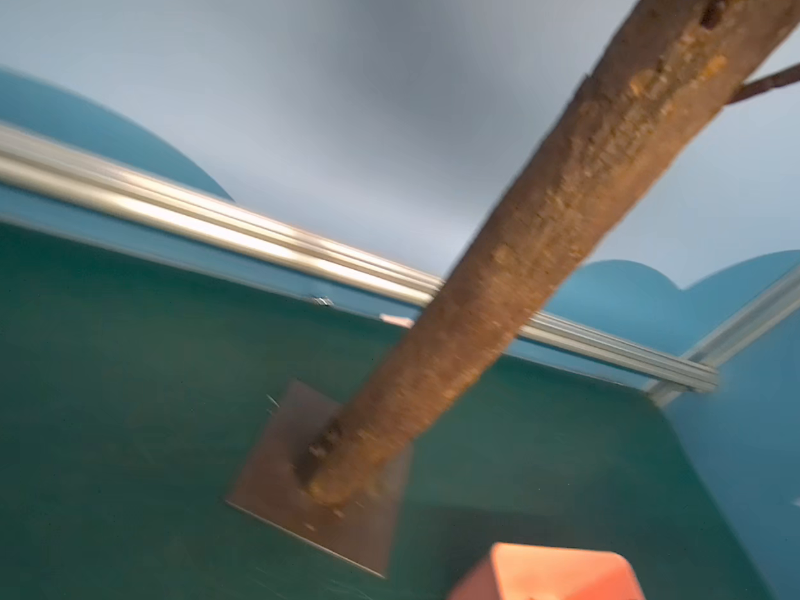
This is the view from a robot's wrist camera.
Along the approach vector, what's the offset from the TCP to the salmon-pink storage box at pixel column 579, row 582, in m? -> 0.206 metres
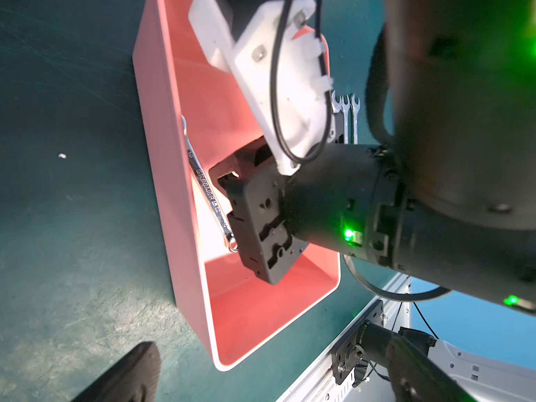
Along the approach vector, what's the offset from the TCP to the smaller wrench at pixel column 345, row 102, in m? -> 0.348 metres
